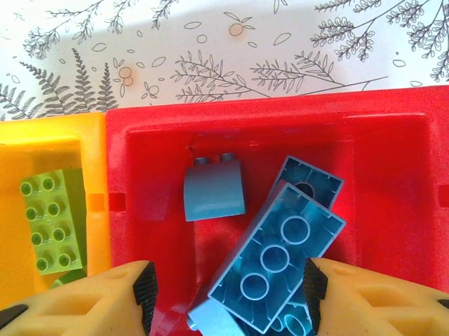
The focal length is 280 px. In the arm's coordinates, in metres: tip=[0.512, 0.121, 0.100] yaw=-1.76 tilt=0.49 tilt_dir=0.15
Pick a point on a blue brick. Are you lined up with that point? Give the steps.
Blue brick: at (316, 182)
Going straight down, the gripper lands at: (242, 245)
Error right in the image ~ 0.037 m
Error up in the image ~ 0.029 m
Image right, in the arm's axes = (cos(yaw), sin(yaw)) = (cos(-1.76), sin(-1.76)) = (-0.188, -0.982)
Image up, in the arm's axes = (-sin(yaw), cos(yaw)) = (0.982, -0.188)
Move = error right * image right + error up * image up = 0.037 * (-0.188, -0.982) + 0.029 * (0.982, -0.188) = (0.022, -0.042) m
Goal = tip + move = (0.512, 0.121) + (0.022, -0.042) = (0.534, 0.079) m
Distance to move = sqrt(0.022**2 + (-0.042)**2) = 0.047 m
Lined up (within 0.02 m)? 0.047 >= 0.02, so no
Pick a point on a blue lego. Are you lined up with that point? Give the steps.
Blue lego: at (293, 229)
Going straight down, the gripper lands at: (242, 245)
Error right in the image ~ 0.024 m
Error up in the image ~ 0.008 m
Image right, in the arm's axes = (cos(yaw), sin(yaw)) = (cos(-1.76), sin(-1.76)) = (-0.188, -0.982)
Image up, in the arm's axes = (-sin(yaw), cos(yaw)) = (0.982, -0.188)
Move = error right * image right + error up * image up = 0.024 * (-0.188, -0.982) + 0.008 * (0.982, -0.188) = (0.003, -0.025) m
Goal = tip + move = (0.512, 0.121) + (0.003, -0.025) = (0.515, 0.096) m
Distance to move = sqrt(0.003**2 + (-0.025)**2) = 0.025 m
Lined up (within 0.02 m)? 0.025 >= 0.02, so no
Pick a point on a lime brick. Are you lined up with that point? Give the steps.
Lime brick: at (53, 194)
Going straight down, the gripper lands at: (242, 245)
Error right in the image ~ -0.120 m
Error up in the image ~ 0.022 m
Image right, in the arm's axes = (cos(yaw), sin(yaw)) = (cos(-1.76), sin(-1.76)) = (-0.188, -0.982)
Image up, in the arm's axes = (-sin(yaw), cos(yaw)) = (0.982, -0.188)
Move = error right * image right + error up * image up = -0.120 * (-0.188, -0.982) + 0.022 * (0.982, -0.188) = (0.044, 0.114) m
Goal = tip + move = (0.512, 0.121) + (0.044, 0.114) = (0.556, 0.235) m
Distance to move = sqrt(0.044**2 + 0.114**2) = 0.122 m
Lined up (within 0.02 m)? 0.122 >= 0.02, so no
